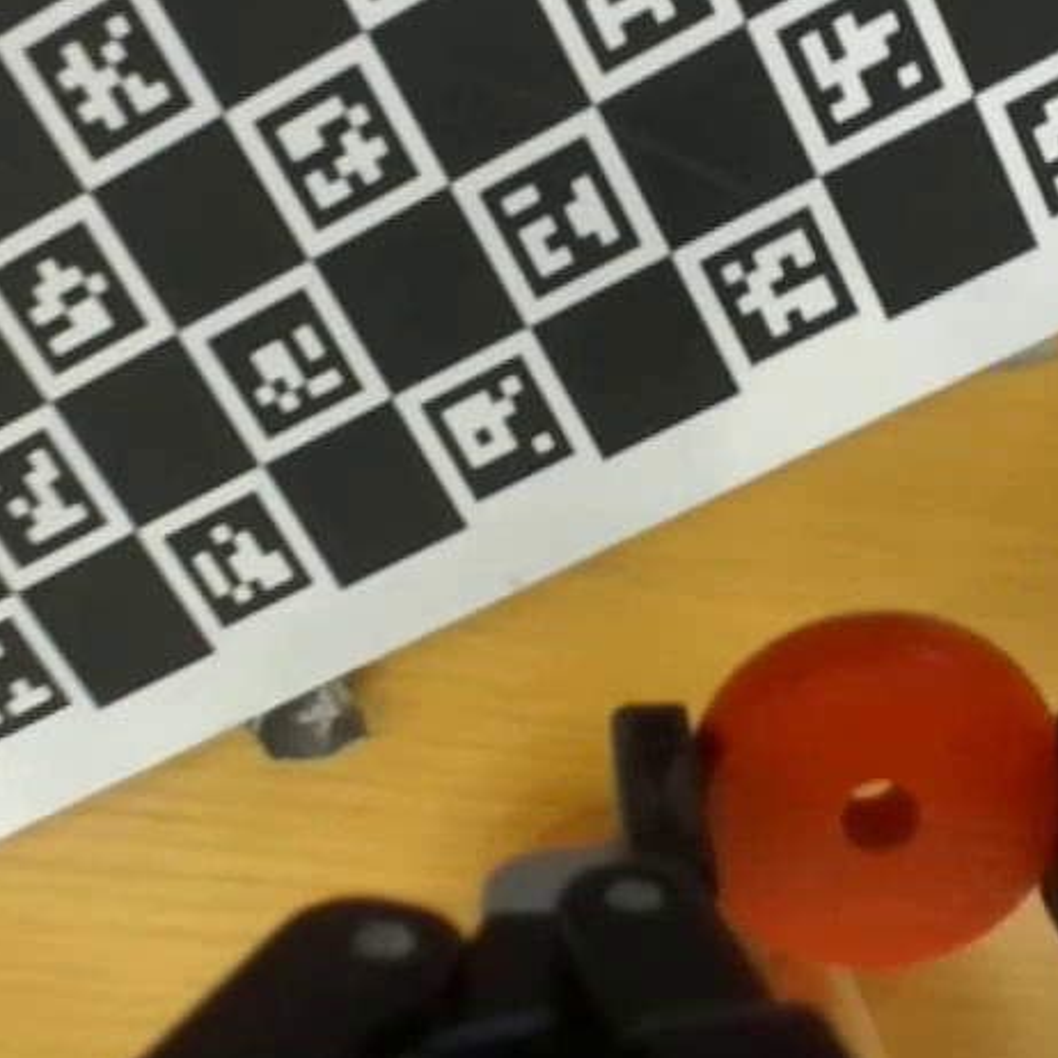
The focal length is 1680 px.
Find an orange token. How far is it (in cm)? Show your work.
Location: (878, 729)
Edge pixels: (874, 614), (894, 968)
Apparent span = √((894 - 874)² + (968 - 614)²) = 355 px
Actual span ≈ 3.4 cm
Depth = focal length · actual span / apparent span = 1680 · 3.4 / 355 = 16.1 cm
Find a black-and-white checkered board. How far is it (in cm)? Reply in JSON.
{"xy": [431, 133], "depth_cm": 20.2}
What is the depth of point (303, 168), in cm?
20.5
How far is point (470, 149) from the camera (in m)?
0.20
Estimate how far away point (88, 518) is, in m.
0.22
